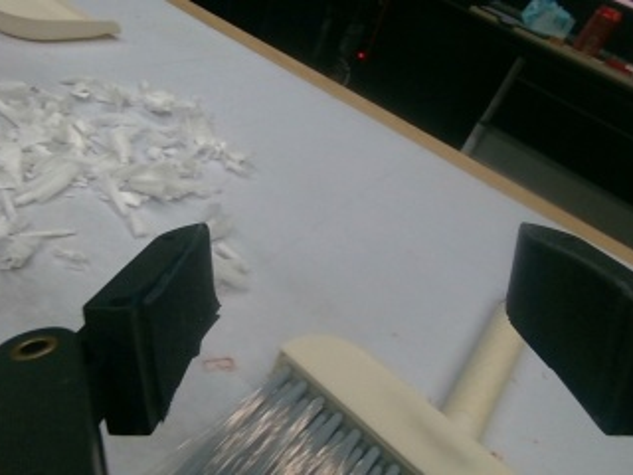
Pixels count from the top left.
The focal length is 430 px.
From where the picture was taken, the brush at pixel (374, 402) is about 17.7 centimeters away.
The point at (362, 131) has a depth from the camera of 44.7 centimeters.
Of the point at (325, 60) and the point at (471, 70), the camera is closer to the point at (471, 70).
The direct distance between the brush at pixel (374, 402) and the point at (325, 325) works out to 6.3 centimeters.
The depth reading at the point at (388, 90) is 187.1 centimeters.
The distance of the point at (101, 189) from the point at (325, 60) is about 177.3 centimeters.
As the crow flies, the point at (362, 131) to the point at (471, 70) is 138.7 centimeters.
